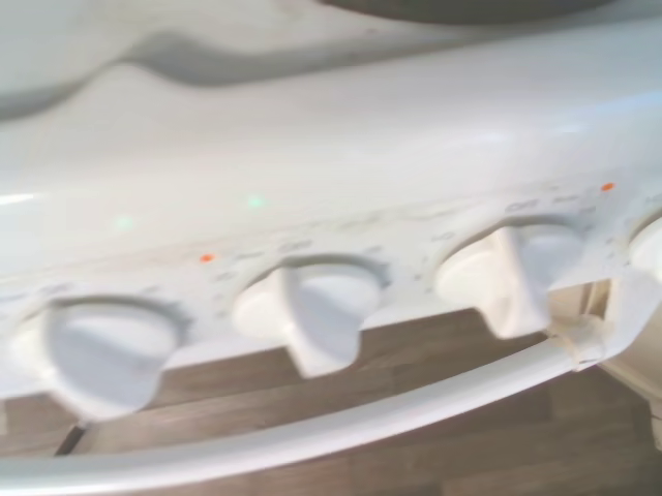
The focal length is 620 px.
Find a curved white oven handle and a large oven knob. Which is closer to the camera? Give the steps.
Curved white oven handle: at (90, 474), depth: about 28.5 cm
Large oven knob: at (311, 309), depth: about 18.9 cm
Depths: 18.9 < 28.5
Closer: large oven knob
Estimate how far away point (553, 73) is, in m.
0.16
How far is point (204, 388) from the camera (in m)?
1.08
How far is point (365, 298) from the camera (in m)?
0.20
